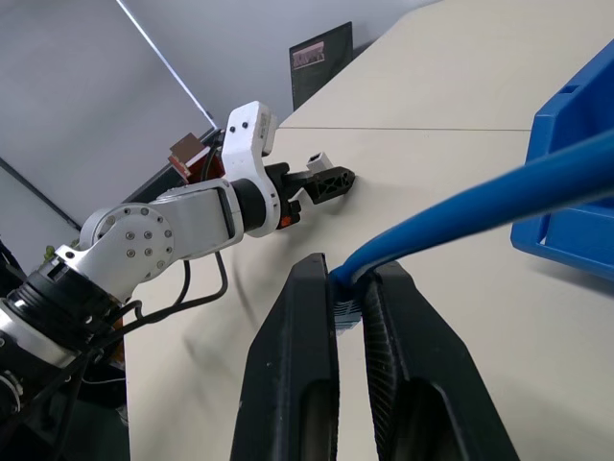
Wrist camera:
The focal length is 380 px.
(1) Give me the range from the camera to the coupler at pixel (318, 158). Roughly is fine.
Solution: 397 mm.
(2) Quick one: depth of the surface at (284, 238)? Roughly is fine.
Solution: 393 mm.
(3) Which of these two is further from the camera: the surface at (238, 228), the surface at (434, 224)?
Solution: The surface at (238, 228).
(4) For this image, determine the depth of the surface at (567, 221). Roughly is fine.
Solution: 165 mm.
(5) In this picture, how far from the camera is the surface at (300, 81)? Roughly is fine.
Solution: 1097 mm.
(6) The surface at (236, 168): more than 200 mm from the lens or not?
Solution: Yes.
